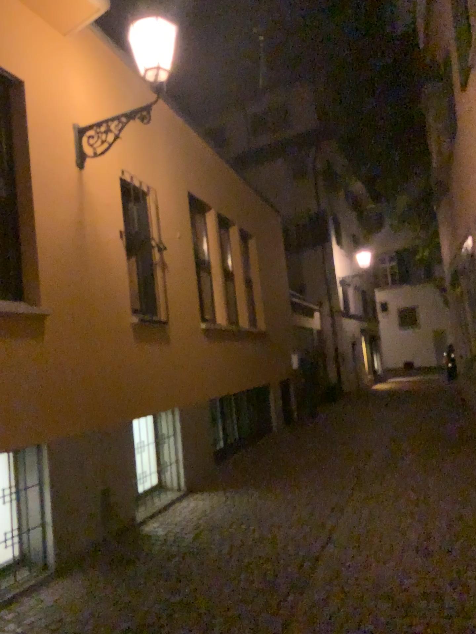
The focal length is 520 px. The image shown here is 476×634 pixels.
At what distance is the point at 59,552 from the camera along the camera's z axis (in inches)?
164

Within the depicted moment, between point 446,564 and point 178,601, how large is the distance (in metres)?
1.81

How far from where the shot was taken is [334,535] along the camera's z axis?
4.37 m

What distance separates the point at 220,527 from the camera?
461 centimetres

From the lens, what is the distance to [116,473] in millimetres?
4930

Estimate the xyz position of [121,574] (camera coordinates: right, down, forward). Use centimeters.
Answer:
(-85, 194, 382)

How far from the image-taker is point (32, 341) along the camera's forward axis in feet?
13.6

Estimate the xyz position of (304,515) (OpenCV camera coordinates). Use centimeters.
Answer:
(64, 193, 488)

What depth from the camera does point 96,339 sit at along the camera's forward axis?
4898 mm

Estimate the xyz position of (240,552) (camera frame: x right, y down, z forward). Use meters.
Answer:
(0.03, 1.87, 4.01)

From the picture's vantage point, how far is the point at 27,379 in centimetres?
407

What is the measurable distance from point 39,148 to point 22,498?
2.97 meters

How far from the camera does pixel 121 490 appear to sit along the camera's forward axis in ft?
16.3

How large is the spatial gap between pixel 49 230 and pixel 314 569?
137 inches

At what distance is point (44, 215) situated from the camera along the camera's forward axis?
4543 millimetres
